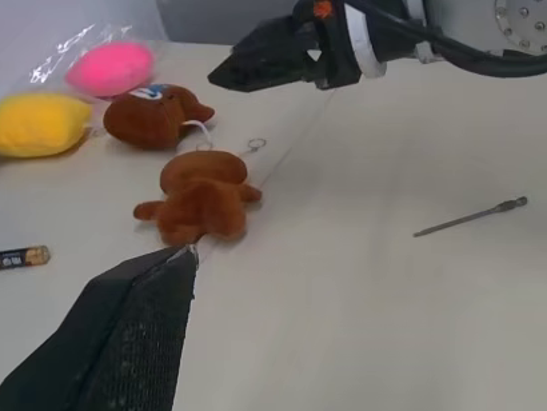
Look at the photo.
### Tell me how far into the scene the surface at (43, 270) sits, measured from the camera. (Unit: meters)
0.435 m.

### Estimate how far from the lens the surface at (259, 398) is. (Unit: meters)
0.305 m.

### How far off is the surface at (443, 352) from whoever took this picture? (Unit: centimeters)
30.8 cm.

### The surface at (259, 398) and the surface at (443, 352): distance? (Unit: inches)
4.4 in.

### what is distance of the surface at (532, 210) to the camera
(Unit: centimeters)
39.8 cm.

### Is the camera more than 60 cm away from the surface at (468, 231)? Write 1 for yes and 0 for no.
0

